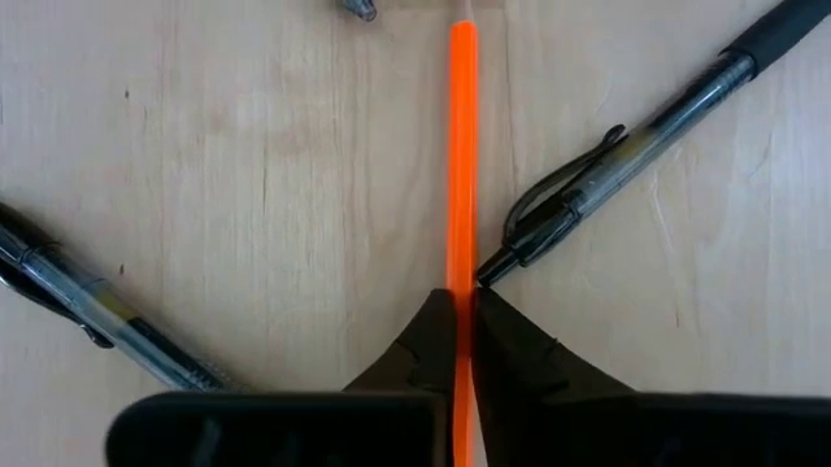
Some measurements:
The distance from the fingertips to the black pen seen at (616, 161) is 5 cm.
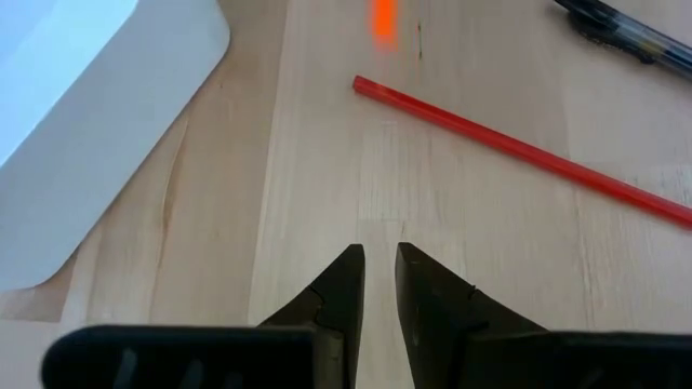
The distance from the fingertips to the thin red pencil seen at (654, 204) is 12 cm.
